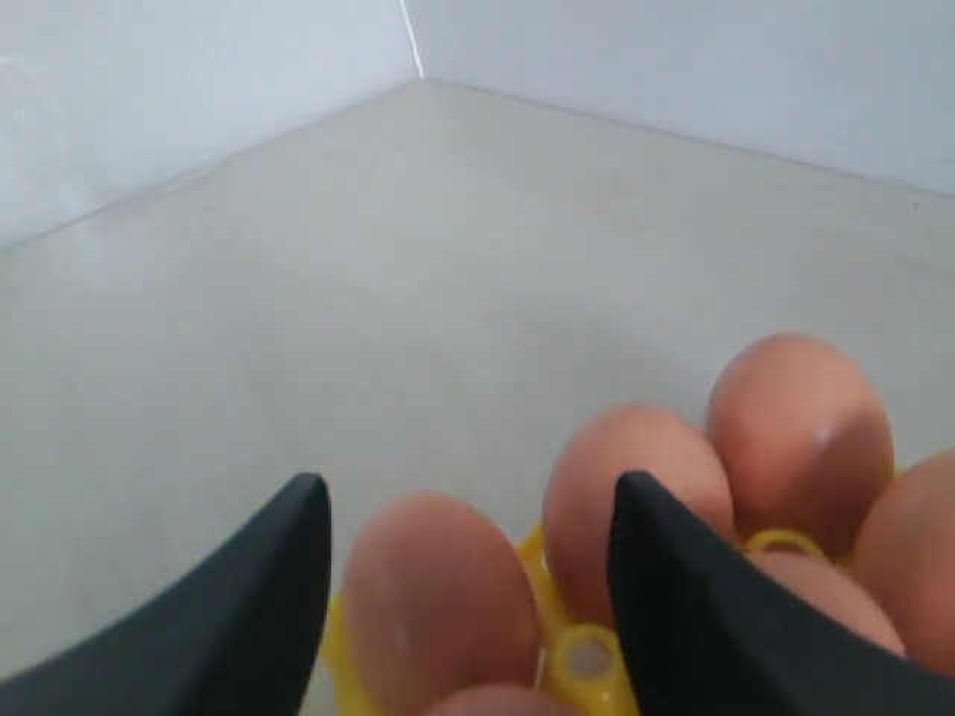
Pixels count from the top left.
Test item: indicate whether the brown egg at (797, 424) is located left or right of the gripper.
Going by the photo, right.
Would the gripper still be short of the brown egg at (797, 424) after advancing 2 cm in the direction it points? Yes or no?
yes
